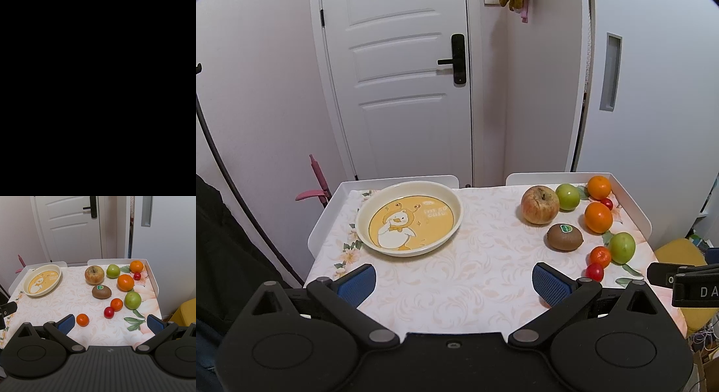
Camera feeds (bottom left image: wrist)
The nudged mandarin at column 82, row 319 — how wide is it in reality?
Approx. 3.9 cm.
